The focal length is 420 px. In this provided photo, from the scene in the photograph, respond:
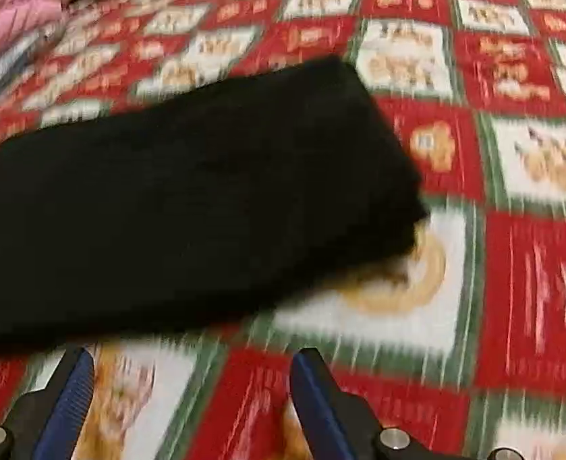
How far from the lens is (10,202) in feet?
0.664

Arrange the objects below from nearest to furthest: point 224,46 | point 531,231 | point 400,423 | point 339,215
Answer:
1. point 400,423
2. point 339,215
3. point 531,231
4. point 224,46

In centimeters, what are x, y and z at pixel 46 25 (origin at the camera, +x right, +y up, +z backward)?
(-38.8, 36.7, -57.1)

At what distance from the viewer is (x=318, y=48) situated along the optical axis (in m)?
0.335

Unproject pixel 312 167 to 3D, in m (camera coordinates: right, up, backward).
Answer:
(0.012, 0.025, -0.167)

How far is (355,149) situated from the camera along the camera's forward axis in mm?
158

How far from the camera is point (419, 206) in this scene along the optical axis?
14.9 cm

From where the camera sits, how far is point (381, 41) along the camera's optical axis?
12.98 inches

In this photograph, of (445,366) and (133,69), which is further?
(133,69)

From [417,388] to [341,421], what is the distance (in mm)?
62

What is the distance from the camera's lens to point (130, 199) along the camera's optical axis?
188mm

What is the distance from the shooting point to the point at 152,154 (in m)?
0.206

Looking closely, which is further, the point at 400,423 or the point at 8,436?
the point at 400,423

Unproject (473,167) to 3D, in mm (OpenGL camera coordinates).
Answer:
(107, 34, -212)

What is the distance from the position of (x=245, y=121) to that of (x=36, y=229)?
0.397 feet

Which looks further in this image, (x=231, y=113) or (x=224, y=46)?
(x=224, y=46)

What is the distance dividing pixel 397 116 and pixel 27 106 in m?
0.410

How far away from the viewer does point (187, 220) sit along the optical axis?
174mm

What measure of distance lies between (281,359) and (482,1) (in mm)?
459

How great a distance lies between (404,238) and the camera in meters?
0.166

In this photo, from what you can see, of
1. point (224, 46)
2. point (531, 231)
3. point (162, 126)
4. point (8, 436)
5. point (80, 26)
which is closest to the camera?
point (8, 436)

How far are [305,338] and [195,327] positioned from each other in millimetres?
47

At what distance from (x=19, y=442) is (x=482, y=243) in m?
0.189
